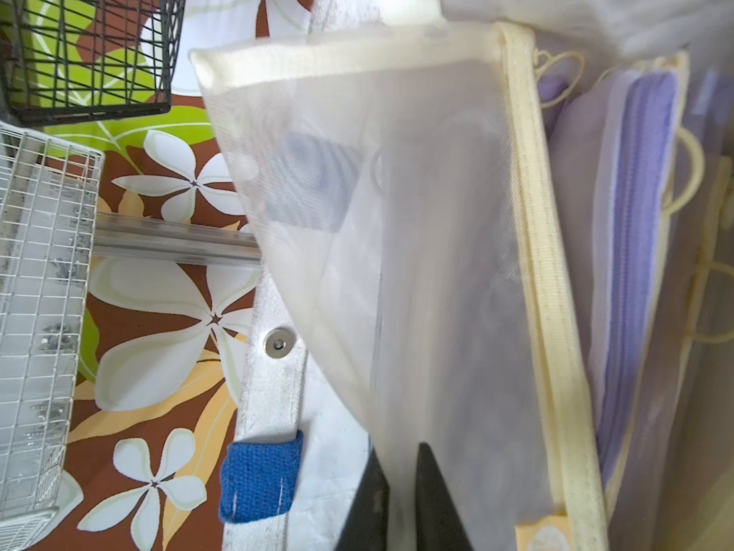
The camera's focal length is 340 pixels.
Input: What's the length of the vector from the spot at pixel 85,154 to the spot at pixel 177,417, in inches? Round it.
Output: 10 inches
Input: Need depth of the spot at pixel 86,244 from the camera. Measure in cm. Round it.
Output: 28 centimeters
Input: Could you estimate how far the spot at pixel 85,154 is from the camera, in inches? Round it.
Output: 12 inches
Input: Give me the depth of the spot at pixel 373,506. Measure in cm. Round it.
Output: 7 centimeters
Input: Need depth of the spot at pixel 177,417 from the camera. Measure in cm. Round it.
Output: 40 centimeters
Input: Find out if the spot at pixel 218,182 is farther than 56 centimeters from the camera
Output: No
